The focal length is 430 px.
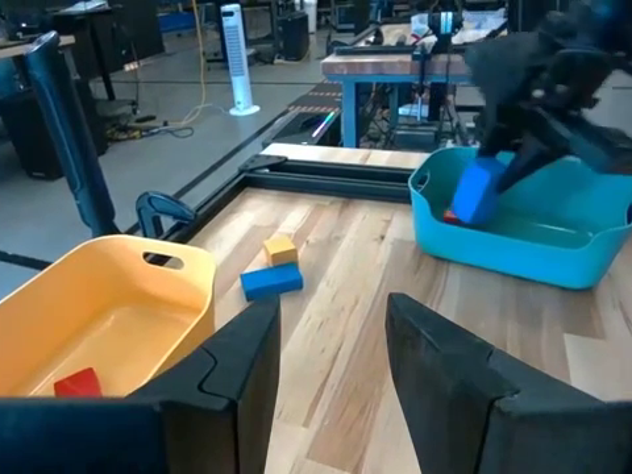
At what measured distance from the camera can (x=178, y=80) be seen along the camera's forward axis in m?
4.985

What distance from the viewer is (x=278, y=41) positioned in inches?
211.50

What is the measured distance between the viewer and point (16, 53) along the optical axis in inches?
109.33

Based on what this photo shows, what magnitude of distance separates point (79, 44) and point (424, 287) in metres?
4.259

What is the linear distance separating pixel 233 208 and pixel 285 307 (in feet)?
0.747

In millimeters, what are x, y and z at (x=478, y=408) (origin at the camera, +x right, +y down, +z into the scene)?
(24, 26, 64)

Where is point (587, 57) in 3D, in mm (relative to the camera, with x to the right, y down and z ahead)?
(195, -129, 313)

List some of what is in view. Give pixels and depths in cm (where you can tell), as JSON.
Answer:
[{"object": "block", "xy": [474, 195], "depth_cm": 43.4}, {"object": "tray", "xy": [533, 244]}]

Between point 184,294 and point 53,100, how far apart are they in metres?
1.567

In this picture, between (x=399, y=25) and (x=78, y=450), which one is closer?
(x=78, y=450)

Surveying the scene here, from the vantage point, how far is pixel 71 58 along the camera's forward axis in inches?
135.53

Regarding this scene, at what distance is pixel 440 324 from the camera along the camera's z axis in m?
0.087

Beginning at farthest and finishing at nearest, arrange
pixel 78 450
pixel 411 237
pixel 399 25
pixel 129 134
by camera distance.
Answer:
pixel 129 134, pixel 399 25, pixel 411 237, pixel 78 450

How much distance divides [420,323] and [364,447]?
0.780 feet

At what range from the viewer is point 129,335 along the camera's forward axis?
38.5 centimetres

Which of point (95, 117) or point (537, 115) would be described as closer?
point (537, 115)

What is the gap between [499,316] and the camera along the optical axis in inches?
15.34

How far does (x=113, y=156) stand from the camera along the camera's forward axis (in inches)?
130.32
